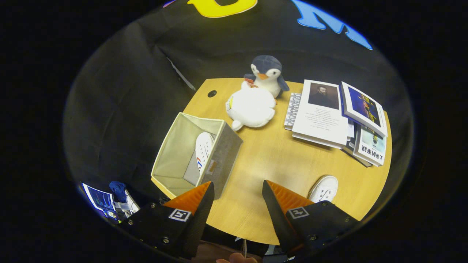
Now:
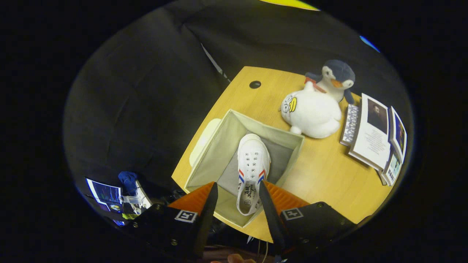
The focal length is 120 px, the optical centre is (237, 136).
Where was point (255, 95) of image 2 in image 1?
[211, 102]
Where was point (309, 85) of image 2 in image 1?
[244, 84]
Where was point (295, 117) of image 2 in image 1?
[233, 112]
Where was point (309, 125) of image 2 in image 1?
[244, 116]
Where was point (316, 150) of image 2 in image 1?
[260, 139]
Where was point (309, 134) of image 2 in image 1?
[247, 124]
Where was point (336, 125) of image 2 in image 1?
[271, 112]
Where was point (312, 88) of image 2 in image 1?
[247, 86]
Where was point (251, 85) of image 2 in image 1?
[208, 95]
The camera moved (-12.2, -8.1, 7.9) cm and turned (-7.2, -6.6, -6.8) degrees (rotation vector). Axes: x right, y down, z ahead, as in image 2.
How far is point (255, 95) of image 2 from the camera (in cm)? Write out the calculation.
Same point in image 1: (211, 102)
Lens distortion: too large to triangulate
Estimated depth ~ 51.2 cm
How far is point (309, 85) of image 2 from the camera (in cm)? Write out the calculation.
Same point in image 1: (244, 84)
Lens distortion: too large to triangulate
Estimated depth ~ 29.1 cm
